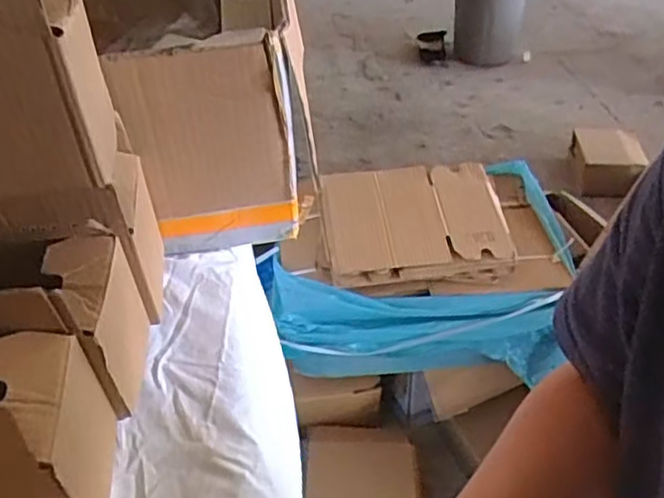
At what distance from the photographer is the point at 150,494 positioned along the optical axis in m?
0.476

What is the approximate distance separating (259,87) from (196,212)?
145 mm

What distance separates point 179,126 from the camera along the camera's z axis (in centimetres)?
55.1

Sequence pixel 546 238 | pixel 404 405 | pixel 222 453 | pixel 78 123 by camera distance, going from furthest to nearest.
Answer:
pixel 404 405 → pixel 546 238 → pixel 222 453 → pixel 78 123

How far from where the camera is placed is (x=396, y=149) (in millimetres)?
1959

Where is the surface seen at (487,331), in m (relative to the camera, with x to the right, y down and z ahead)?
(0.223, 0.119, 0.948)

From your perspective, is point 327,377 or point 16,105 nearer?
point 16,105

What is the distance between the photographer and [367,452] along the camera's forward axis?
3.684ft

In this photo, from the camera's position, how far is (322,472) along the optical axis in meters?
1.114

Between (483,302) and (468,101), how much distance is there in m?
1.396

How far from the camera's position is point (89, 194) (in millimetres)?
457

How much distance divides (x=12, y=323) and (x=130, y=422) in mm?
148

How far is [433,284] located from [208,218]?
0.398 m

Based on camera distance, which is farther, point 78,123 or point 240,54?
point 240,54

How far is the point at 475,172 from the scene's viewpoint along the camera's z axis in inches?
41.71

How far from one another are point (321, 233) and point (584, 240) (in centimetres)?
46.5

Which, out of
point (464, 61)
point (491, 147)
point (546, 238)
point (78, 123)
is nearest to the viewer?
point (78, 123)

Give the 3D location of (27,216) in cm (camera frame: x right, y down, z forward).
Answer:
(-21.4, -2.3, 46.4)

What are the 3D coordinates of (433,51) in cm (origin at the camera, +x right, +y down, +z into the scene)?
(38.0, -73.9, 246.5)

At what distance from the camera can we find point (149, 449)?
1.634 feet

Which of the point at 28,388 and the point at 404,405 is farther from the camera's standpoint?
the point at 404,405

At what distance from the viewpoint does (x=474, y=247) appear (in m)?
0.941

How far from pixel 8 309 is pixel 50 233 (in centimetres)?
9.9
